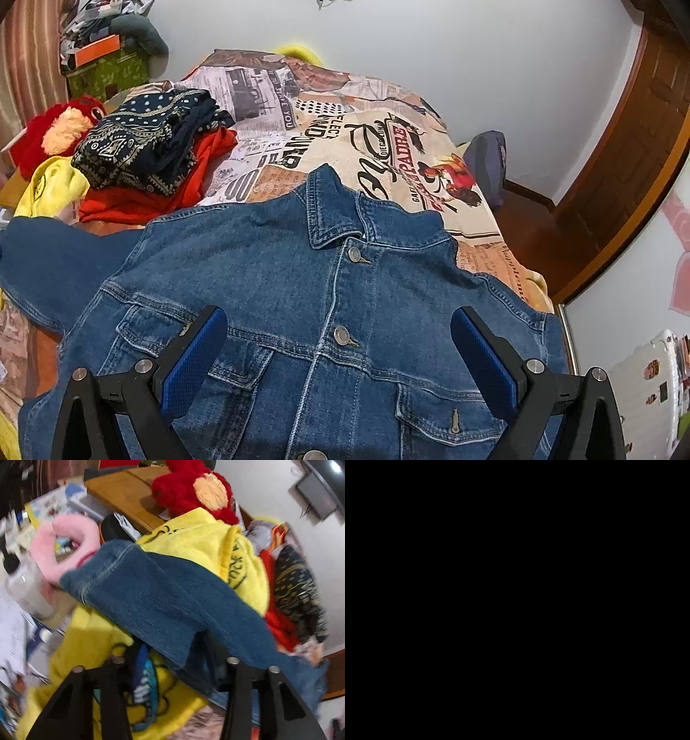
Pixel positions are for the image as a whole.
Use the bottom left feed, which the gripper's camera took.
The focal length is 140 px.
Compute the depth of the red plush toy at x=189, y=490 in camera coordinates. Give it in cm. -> The depth is 23.9 cm.
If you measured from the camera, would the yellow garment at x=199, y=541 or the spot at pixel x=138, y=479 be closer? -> The yellow garment at x=199, y=541 is in front.
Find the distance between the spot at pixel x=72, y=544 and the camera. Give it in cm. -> Approximately 25.9 cm.
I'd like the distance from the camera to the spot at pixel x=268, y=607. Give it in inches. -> That's 9.4 in.
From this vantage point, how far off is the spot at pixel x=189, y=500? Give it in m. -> It's about 0.248 m away.
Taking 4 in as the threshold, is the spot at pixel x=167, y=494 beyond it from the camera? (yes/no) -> yes
